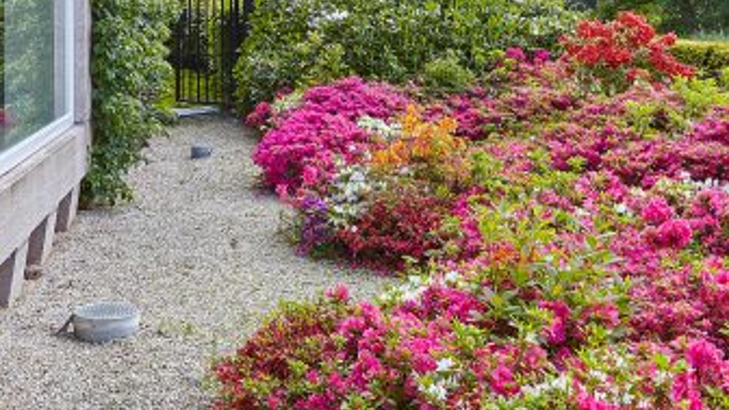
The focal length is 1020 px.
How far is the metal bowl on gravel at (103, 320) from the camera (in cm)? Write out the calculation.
Opposite edges: (65, 325), (140, 325)
Real size ≈ 30.2 cm
Apparent size = 140 - 65 = 75 px
Distance = focal length * real size / apparent size = 1020 * 30.2 / 75 = 410.7 cm
